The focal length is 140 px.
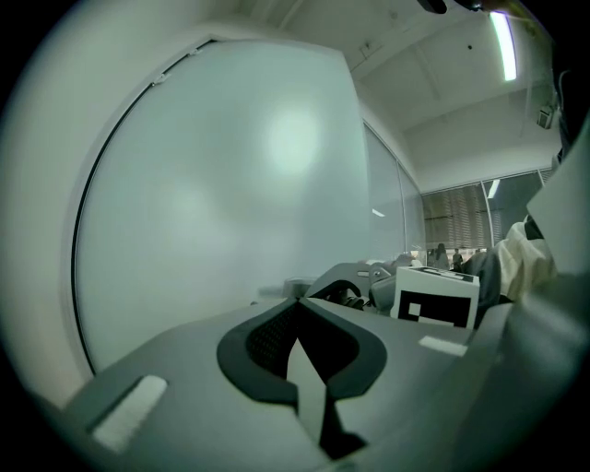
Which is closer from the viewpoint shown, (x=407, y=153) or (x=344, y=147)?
(x=344, y=147)

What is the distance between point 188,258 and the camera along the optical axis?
14.12 inches

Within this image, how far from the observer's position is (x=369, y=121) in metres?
1.05

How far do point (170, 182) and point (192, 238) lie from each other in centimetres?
19.6

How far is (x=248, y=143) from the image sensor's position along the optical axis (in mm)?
472

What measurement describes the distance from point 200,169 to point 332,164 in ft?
2.00

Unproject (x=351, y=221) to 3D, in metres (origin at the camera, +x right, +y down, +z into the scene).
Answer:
(0.312, -0.073, 0.736)

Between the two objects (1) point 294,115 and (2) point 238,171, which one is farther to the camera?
(1) point 294,115

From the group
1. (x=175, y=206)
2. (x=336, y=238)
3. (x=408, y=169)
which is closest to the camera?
(x=175, y=206)

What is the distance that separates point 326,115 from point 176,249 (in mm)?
1030

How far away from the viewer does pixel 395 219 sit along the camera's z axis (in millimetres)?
1179

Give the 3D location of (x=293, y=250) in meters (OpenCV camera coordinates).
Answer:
(-0.006, 0.061, 0.544)

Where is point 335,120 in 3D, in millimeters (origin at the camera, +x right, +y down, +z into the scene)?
(261, -750, 739)

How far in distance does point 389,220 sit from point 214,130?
1.34m

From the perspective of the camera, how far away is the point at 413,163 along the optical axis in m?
1.94

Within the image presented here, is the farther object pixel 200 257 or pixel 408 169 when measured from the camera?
pixel 408 169

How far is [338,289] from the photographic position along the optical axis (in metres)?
0.17

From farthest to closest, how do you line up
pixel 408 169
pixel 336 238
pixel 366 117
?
1. pixel 408 169
2. pixel 366 117
3. pixel 336 238

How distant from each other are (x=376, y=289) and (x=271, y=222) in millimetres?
441

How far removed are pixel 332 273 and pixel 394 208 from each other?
138.3 cm

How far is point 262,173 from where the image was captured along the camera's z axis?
496 millimetres

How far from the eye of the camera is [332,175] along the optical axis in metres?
0.67

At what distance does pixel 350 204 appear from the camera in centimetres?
74.0
